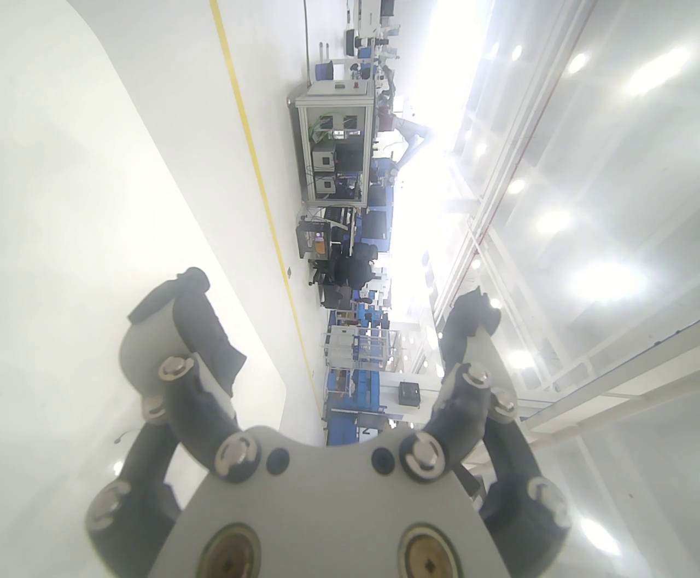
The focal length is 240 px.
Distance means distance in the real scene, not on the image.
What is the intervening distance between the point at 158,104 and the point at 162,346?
4.769ft

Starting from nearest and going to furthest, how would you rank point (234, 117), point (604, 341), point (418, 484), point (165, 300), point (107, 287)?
point (418, 484) < point (165, 300) < point (107, 287) < point (234, 117) < point (604, 341)

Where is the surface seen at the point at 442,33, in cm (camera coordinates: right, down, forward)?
(235.9, -563.2, 543.3)

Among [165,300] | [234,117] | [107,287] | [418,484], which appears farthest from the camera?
[234,117]

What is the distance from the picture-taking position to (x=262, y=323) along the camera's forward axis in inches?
89.47

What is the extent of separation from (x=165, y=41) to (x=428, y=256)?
271.19 inches

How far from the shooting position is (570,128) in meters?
3.98

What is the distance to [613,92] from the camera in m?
3.29

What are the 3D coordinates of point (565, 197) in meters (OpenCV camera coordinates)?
(3.696, -1.451, 3.950)

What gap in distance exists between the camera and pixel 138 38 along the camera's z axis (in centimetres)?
95.2

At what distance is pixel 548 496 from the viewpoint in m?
0.07

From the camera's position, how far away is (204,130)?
52.45 inches

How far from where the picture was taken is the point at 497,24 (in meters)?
5.20

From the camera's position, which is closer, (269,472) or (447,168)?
(269,472)

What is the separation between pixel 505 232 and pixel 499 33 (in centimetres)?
426.6

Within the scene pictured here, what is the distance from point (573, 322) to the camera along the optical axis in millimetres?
3874

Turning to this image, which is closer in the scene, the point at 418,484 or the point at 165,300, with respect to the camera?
the point at 418,484

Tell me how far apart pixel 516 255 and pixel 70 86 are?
6.17 meters

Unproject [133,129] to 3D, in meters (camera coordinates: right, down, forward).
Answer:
(-0.260, -0.201, 0.313)

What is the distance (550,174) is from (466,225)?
199.9cm

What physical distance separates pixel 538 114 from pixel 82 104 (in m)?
6.54

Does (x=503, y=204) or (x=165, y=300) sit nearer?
(x=165, y=300)

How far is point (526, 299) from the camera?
4708 mm
